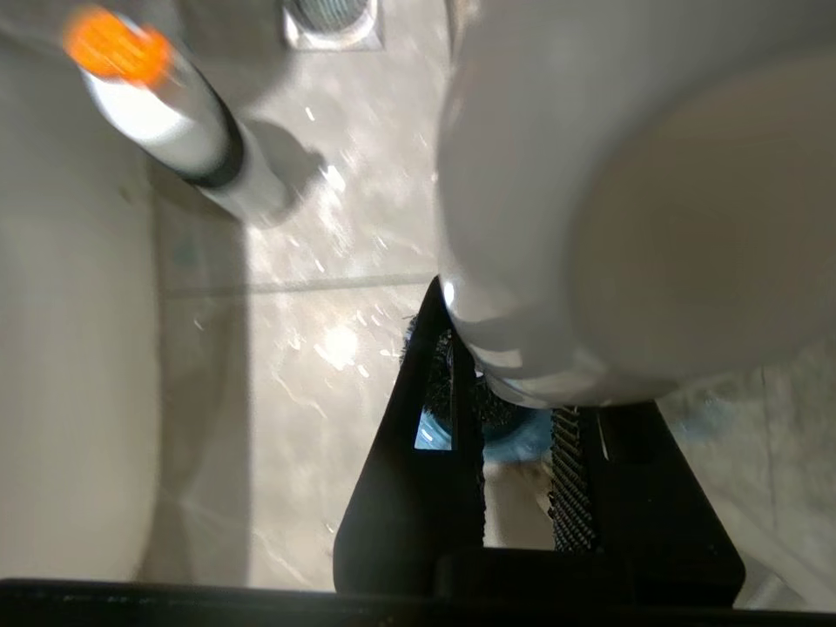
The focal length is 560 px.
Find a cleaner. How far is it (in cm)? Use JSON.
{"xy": [157, 98], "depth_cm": 30.2}
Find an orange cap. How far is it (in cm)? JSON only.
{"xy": [114, 50], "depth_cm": 27.6}
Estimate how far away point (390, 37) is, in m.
0.57
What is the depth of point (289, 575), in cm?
53.9
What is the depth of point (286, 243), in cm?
55.6
